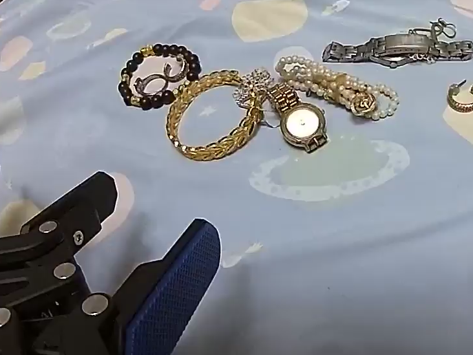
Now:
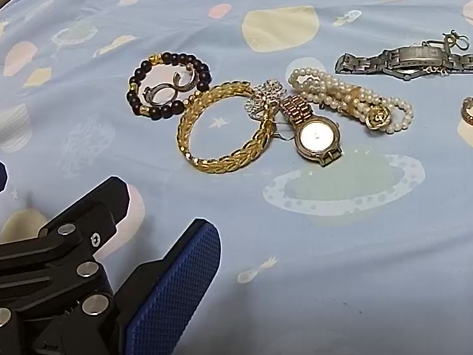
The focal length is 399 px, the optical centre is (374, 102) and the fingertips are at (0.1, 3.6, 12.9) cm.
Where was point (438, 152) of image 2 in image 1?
[423, 137]
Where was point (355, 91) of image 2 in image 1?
[340, 78]
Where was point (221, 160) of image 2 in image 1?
[208, 147]
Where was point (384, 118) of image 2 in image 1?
[370, 105]
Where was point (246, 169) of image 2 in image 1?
[233, 156]
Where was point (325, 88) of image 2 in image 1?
[312, 75]
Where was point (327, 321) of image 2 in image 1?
[310, 306]
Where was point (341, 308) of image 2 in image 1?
[324, 292]
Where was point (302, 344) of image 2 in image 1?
[284, 329]
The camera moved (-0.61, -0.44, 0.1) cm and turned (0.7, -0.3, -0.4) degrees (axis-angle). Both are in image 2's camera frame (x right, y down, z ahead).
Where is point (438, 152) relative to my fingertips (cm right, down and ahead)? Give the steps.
Same point in image 1: (423, 137)
Lens distortion: small
With the camera's turn undone = (423, 137) rotated by (-0.7, 0.3, 0.4) degrees = (425, 142)
Parallax in x = 425 − 438 = -13 px
Pixels from centre = 425 − 374 = 51 px
Depth = (focal length × move right − pixels from centre × move ahead) ÷ parallax = (399 × (-0.61) − 51 × 0.1) ÷ (-13) = (-243.39 − 5.1) ÷ (-13) = -248.49 ÷ (-13) = 19.1 cm
Right of the camera = (x − centre x) × depth ÷ focal length = (438 − 374) × 19.1 ÷ 399 = 3.1 cm
Down from the camera = (y − centre y) × depth ÷ focal length = (152 − 102) × 19.1 ÷ 399 = 2.4 cm
Offset = (right, down, depth) − fingertips = (3.1, 2.4, 19.1) − (0.1, 3.6, 12.9) = (3.0, -1.2, 6.2) cm
Between the fingers? no
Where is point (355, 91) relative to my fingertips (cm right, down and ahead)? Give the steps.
Same point in image 1: (340, 78)
Lens distortion: too large to triangulate
Estimated depth ≈ 20.2 cm
Right of the camera = (x − centre x) × depth ÷ focal length = (355 − 374) × 20.2 ÷ 399 = -1.0 cm
Down from the camera = (y − centre y) × depth ÷ focal length = (91 − 102) × 20.2 ÷ 399 = -0.6 cm
Offset = (right, down, depth) − fingertips = (-1.0, -0.6, 20.2) − (0.1, 3.6, 12.9) = (-1.1, -4.2, 7.3) cm
Between the fingers? no
